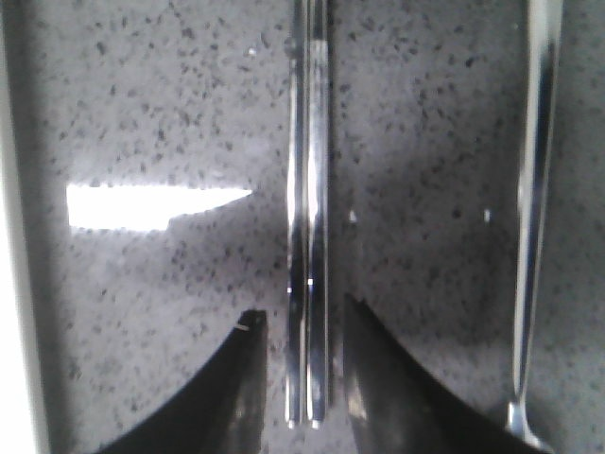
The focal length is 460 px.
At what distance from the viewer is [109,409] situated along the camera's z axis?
155mm

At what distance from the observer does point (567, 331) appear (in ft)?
0.466

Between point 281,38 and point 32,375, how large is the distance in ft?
0.411

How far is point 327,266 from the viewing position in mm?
139

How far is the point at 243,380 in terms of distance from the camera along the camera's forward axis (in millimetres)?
81

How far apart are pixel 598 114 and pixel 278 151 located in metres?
0.088

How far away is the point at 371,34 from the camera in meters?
0.125

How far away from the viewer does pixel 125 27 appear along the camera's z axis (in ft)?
0.419

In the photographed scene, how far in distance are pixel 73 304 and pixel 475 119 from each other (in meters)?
0.132

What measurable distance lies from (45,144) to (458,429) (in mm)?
129

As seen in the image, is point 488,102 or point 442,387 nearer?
point 442,387

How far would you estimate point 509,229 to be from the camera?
0.444ft

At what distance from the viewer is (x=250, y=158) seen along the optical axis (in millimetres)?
134

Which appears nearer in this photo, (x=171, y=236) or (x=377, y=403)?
(x=377, y=403)

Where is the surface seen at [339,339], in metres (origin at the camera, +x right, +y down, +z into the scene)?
(0.013, 0.038, 0.145)

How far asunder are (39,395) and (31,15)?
0.369ft

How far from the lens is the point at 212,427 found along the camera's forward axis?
6.7 centimetres

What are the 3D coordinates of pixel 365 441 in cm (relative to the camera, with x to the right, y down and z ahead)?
(1.3, 4.5, 9.3)

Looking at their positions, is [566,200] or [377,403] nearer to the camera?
[377,403]

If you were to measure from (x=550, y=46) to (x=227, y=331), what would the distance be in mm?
122

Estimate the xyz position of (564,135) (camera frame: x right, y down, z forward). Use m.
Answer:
(0.073, -0.022, 0.129)
